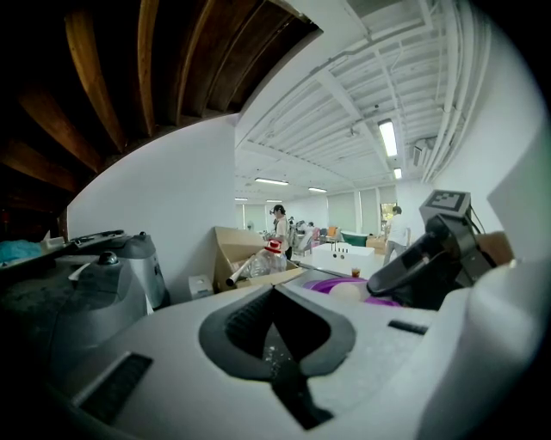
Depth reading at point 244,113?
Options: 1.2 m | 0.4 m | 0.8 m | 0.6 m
1.2 m

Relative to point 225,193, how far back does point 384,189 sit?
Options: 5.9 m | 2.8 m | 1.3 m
2.8 m

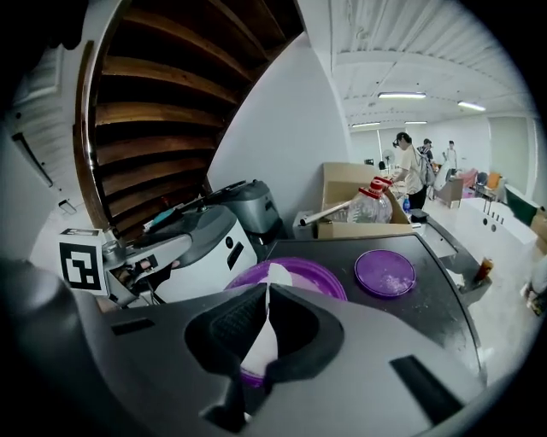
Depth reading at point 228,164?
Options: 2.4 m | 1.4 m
1.4 m

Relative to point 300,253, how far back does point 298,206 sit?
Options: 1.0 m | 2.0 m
1.0 m

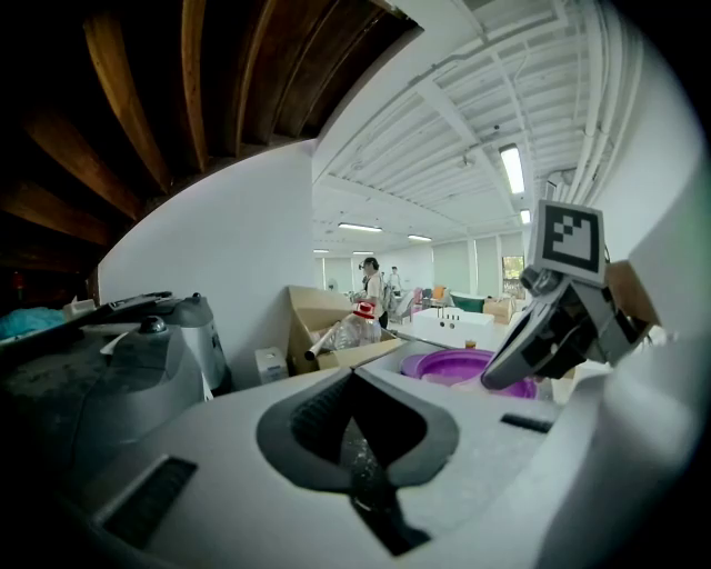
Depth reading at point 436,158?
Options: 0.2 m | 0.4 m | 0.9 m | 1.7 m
1.7 m

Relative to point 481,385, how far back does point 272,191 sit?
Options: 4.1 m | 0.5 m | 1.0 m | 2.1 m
1.0 m

